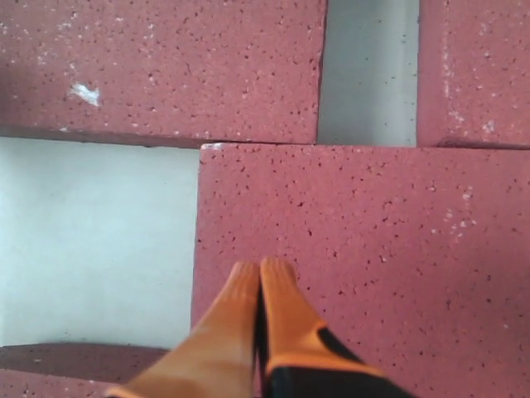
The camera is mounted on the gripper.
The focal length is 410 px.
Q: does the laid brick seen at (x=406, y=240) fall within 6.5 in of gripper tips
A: Yep
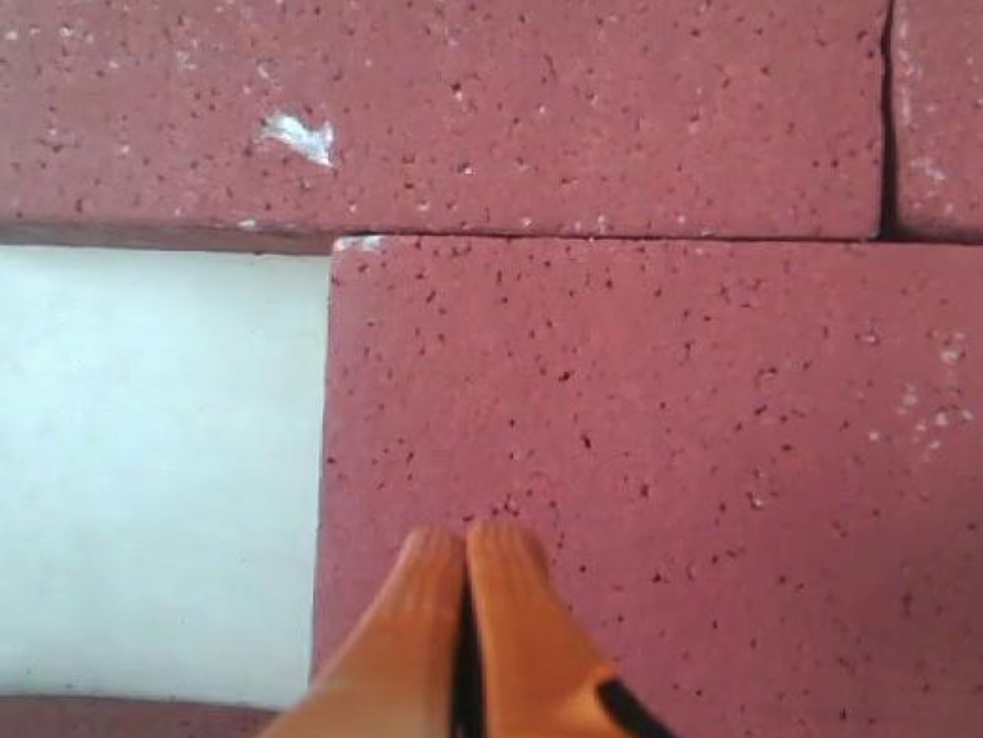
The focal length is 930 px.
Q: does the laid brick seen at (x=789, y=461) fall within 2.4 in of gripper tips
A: Nope
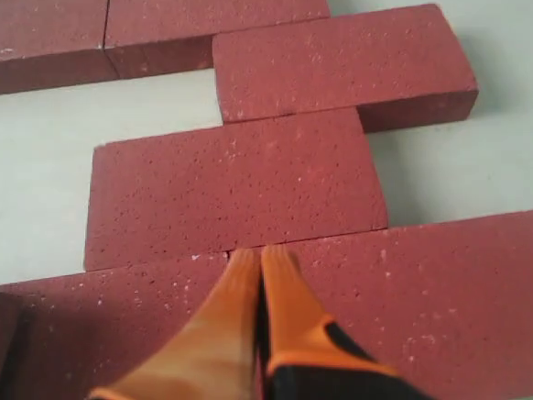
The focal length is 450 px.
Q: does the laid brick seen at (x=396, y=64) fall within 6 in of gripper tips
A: Nope
